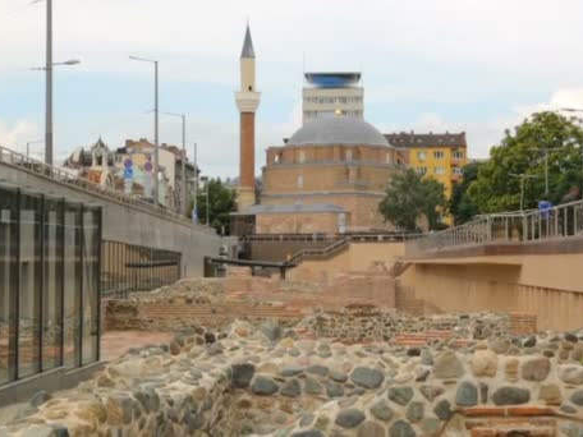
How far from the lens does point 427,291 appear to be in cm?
5996

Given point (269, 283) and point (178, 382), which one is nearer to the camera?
point (178, 382)

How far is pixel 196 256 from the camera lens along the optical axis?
72882mm

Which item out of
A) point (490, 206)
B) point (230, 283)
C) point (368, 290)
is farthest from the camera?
point (490, 206)

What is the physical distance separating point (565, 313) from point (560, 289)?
22.6 inches

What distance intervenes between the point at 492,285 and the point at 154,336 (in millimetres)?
11658

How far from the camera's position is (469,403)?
27.3 ft

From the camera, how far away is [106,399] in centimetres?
975

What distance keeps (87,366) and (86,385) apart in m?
10.1

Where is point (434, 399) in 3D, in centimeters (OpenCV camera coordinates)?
(104, 132, 839)

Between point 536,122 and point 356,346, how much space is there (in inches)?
2271

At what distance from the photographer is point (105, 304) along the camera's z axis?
36132 millimetres

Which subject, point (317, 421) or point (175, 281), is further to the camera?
point (175, 281)

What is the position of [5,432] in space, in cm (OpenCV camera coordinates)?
(-212, 159, 852)

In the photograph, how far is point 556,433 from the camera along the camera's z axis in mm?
8310

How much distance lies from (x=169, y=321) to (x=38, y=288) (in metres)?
14.6

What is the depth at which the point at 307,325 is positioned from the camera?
90.4ft

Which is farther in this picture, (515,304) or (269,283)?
(269,283)

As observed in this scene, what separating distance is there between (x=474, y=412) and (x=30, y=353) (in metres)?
14.2

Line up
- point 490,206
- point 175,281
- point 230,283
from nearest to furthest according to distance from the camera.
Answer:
point 230,283 < point 175,281 < point 490,206

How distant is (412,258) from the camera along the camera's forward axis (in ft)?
217

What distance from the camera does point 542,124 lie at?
6998 cm

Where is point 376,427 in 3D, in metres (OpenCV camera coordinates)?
(0.62, 1.53, 8.38)
